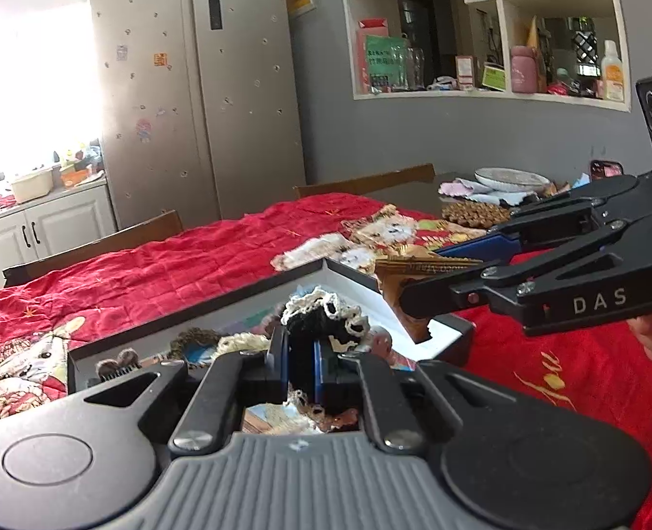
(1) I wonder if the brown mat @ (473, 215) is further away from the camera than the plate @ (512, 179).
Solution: No.
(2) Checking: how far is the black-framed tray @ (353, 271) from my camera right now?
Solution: It's about 16.1 in away.
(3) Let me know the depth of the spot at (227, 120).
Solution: Approximately 56.2 in.
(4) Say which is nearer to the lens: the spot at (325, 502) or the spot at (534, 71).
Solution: The spot at (325, 502) is nearer the lens.
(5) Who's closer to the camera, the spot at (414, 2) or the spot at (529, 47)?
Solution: Going with the spot at (529, 47).
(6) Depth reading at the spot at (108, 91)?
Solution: About 42.9 in from the camera.
